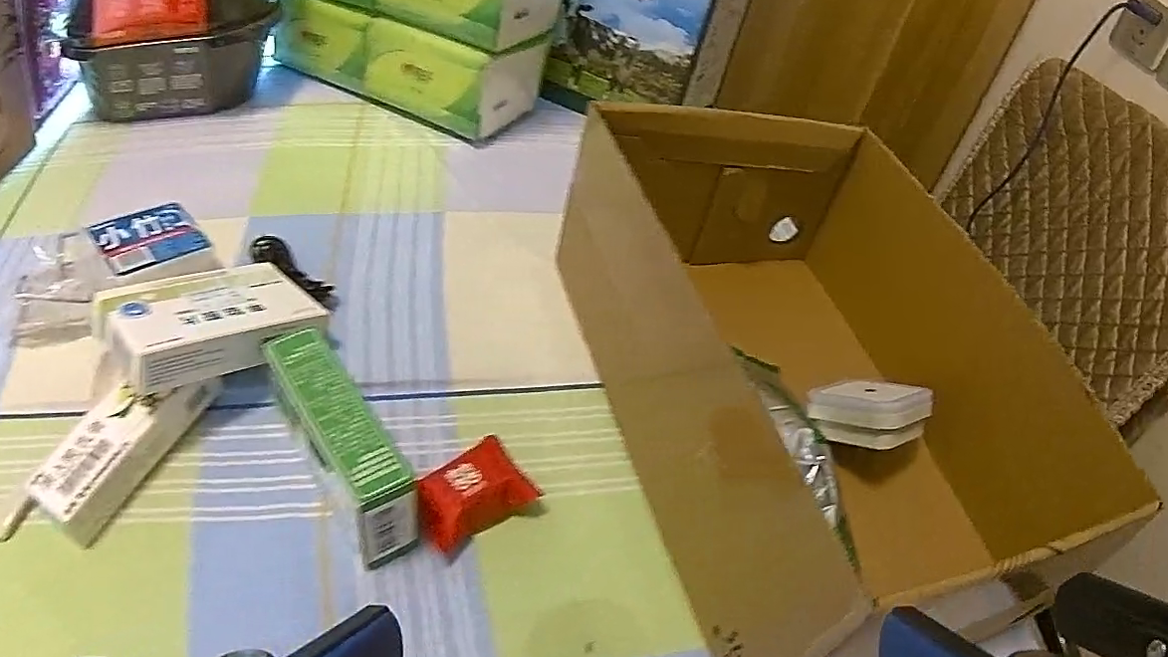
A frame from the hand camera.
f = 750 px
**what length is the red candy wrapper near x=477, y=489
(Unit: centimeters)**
5.7 centimeters

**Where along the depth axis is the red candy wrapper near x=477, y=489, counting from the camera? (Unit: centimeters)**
35.5 centimeters

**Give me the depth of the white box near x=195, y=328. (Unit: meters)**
0.328 meters

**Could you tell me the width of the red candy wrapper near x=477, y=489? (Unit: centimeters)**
3.8 centimeters

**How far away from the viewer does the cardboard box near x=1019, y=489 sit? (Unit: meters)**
0.410 meters

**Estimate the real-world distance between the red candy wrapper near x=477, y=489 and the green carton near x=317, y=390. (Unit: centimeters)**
9.2 centimeters

